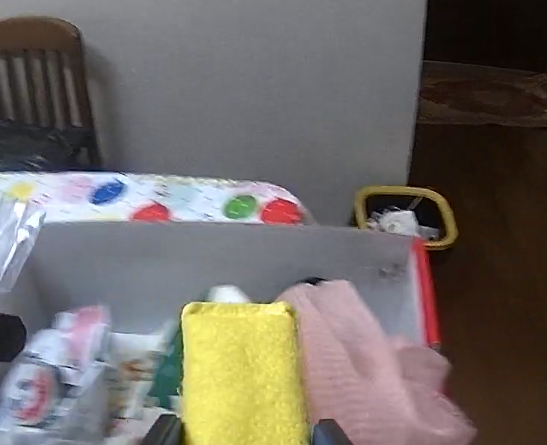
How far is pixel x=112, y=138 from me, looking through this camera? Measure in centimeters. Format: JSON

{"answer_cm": 136}

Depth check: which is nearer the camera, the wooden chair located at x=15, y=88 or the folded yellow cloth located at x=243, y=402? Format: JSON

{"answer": "folded yellow cloth"}

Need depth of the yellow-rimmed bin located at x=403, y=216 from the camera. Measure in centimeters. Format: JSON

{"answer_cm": 135}

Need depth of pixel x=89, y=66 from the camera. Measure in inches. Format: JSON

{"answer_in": 49}

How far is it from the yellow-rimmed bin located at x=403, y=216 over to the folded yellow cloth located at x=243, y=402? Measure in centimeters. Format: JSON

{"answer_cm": 126}

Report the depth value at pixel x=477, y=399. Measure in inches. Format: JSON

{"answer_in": 48}

